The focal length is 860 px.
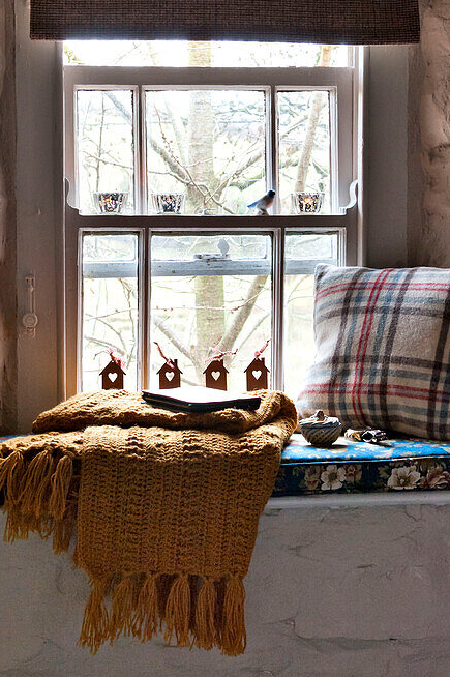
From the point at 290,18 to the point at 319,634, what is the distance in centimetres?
164

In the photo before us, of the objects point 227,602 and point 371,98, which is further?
point 371,98

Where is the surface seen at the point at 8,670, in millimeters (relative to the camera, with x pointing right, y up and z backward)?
(-519, -794, -2160)

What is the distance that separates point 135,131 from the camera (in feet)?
8.58

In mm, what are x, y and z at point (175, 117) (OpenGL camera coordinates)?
(-154, 682, -2625)

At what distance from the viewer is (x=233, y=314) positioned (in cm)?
269

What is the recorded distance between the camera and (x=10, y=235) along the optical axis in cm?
257

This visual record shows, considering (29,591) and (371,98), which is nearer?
(29,591)

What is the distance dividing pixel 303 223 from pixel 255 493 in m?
0.97

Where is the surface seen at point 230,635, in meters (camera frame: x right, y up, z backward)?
(0.01, -0.69, -2.08)

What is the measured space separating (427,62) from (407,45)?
0.09m

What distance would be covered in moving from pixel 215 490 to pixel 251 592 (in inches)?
12.1

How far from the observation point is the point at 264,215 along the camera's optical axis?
266 centimetres

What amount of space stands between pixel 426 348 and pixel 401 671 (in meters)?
0.82

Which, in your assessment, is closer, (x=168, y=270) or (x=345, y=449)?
(x=345, y=449)

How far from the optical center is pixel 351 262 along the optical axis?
2.69m

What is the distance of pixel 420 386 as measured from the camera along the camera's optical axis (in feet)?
7.66

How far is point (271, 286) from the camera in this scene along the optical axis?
270 centimetres

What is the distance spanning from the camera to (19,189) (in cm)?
255

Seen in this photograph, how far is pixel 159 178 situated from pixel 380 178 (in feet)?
2.24

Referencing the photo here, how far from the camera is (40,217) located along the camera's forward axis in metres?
2.57
